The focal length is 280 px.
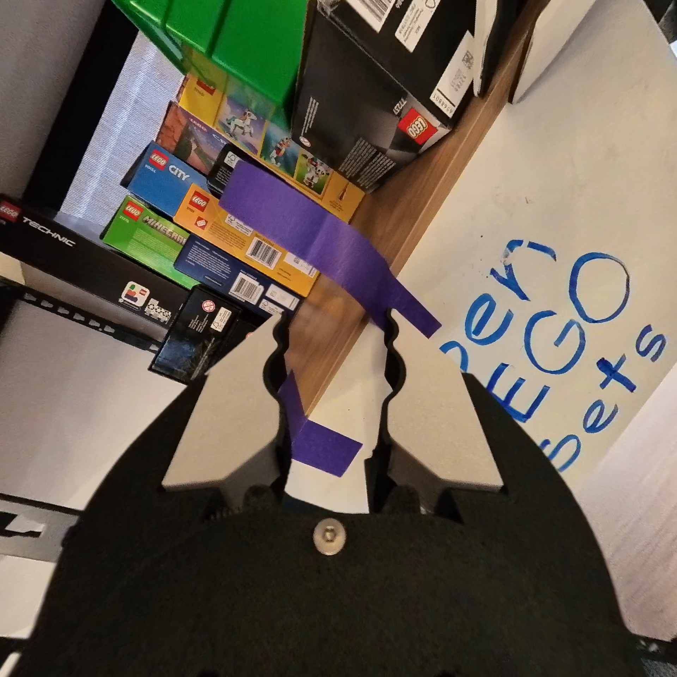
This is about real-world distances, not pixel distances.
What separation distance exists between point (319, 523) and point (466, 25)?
0.764ft

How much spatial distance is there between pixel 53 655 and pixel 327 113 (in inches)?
10.31

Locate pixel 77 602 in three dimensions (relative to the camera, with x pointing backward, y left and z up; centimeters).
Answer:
(-4.6, 4.2, -4.3)

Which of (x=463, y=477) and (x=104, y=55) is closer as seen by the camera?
(x=463, y=477)

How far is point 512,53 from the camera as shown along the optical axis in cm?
14.0

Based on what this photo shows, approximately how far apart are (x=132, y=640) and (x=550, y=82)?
0.240 meters

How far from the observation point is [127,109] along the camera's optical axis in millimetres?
562

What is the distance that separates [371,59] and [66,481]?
103.2cm

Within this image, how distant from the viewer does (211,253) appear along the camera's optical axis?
0.314m

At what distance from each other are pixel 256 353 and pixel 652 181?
0.247m

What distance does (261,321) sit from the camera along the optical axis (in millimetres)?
346

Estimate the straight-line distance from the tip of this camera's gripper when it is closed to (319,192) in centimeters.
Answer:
20.8

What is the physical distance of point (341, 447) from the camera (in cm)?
16.7

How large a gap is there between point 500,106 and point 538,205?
0.178ft

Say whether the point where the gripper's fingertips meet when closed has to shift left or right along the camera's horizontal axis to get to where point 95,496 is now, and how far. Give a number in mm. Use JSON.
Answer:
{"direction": "left", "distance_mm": 51}

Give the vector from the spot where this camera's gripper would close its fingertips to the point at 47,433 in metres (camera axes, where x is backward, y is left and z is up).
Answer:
(-0.525, 0.693, -0.242)

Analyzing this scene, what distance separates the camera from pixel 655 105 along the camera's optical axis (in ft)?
0.518

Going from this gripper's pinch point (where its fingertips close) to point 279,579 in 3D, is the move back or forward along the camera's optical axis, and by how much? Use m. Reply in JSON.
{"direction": "back", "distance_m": 0.108}

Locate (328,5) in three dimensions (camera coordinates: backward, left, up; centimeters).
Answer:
(-13.4, 0.5, 15.7)

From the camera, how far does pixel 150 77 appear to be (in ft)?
1.834

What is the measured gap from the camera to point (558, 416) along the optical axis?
0.200 metres

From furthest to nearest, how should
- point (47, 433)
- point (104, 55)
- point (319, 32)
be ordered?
point (47, 433) → point (104, 55) → point (319, 32)

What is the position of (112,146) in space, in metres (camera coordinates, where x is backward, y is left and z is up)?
(-0.571, 0.454, 0.385)

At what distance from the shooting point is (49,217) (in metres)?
0.377

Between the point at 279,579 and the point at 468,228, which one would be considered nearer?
the point at 279,579

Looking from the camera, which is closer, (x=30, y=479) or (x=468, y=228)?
(x=468, y=228)

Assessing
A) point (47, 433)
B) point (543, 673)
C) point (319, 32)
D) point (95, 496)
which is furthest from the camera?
point (47, 433)
